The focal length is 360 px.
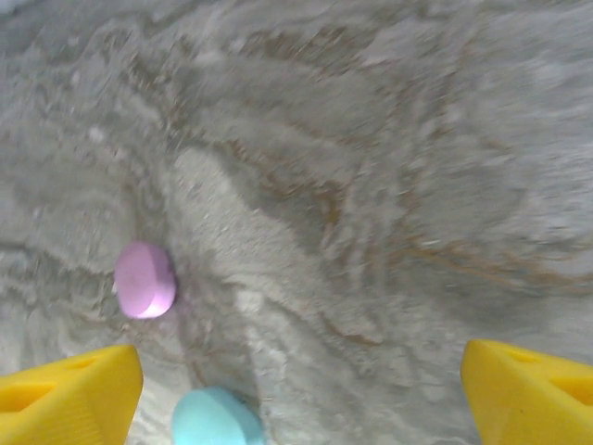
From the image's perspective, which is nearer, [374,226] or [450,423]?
[450,423]

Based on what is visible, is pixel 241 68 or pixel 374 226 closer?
pixel 374 226

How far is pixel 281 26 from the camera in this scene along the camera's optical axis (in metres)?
0.303

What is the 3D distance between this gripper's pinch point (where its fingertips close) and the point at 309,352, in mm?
135

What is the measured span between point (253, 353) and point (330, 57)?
22.0 centimetres

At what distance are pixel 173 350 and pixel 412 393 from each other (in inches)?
6.77

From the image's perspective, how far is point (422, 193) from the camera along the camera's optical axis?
21.5 cm

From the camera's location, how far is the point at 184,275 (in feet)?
0.922

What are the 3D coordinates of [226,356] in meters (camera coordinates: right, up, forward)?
(-0.049, -0.091, 0.246)

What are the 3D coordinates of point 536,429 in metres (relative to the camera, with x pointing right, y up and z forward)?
(0.045, -0.039, 0.067)

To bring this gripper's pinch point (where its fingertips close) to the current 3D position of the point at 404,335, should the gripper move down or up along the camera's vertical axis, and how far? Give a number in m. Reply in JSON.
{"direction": "down", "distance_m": 0.027}

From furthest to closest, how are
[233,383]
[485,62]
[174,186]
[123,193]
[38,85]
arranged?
[38,85]
[123,193]
[174,186]
[233,383]
[485,62]

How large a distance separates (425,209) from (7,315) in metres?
0.426

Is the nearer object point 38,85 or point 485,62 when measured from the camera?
point 485,62

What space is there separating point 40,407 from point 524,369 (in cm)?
9.2

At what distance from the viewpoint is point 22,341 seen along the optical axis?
0.353 meters

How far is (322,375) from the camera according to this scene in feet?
0.701

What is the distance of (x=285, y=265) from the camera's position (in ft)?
0.800

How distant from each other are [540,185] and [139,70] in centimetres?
38.0

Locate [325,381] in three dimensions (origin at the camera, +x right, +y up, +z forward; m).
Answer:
(0.016, -0.093, 0.212)

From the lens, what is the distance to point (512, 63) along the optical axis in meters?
0.210

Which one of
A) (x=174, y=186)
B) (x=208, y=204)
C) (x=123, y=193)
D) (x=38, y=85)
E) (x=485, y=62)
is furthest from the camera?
(x=38, y=85)

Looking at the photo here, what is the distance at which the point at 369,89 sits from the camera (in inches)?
9.81

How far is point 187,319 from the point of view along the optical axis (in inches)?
10.59

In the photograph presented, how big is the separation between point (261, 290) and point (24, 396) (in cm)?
17.9

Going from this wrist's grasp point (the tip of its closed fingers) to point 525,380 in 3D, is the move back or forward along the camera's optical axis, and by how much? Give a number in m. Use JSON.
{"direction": "back", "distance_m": 0.024}

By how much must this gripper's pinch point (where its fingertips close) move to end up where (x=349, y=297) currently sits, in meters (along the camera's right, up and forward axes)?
(0.030, -0.009, 0.125)
